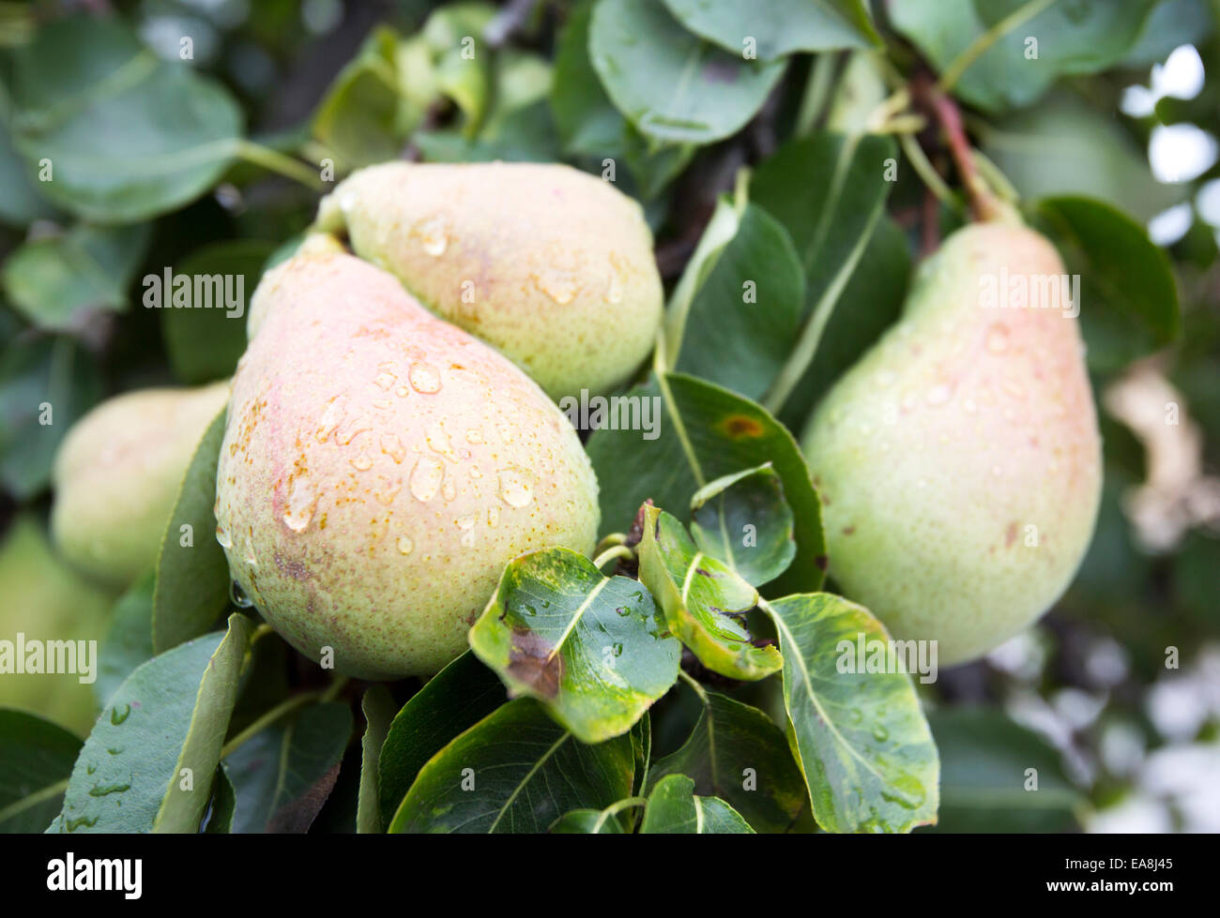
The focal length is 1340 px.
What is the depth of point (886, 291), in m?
0.301
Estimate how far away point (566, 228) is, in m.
0.255
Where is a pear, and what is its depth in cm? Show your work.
Location: (963, 450)
Edges: (940, 662), (999, 223)
Size in the image = √((999 - 940)² + (662 - 223)²) = 443 px
Real size ≈ 8.9 cm
Depth = focal length × real size / size in the image = 1340 × 8.9 / 443 = 26.9 cm
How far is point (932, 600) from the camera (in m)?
0.265
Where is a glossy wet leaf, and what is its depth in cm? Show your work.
Location: (824, 234)
Edges: (794, 427), (838, 134)
Size in the image = √((838 - 794)² + (427 - 134)²) = 296 px
Real size ≈ 6.7 cm
Depth = focal length × real size / size in the image = 1340 × 6.7 / 296 = 30.3 cm
